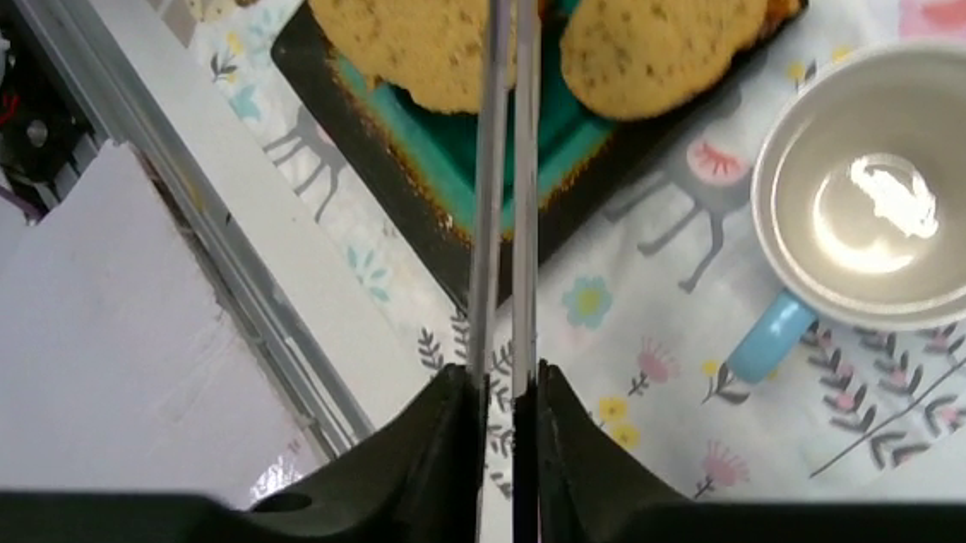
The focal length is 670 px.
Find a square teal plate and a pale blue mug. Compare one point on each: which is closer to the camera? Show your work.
Square teal plate: pixel (411, 153), depth ≈ 35.7 cm
Pale blue mug: pixel (913, 175), depth ≈ 27.2 cm
Depths: 27.2 < 35.7
Closer: pale blue mug
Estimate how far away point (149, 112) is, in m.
0.460
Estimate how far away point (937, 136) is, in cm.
23.7
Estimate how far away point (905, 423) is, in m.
0.282
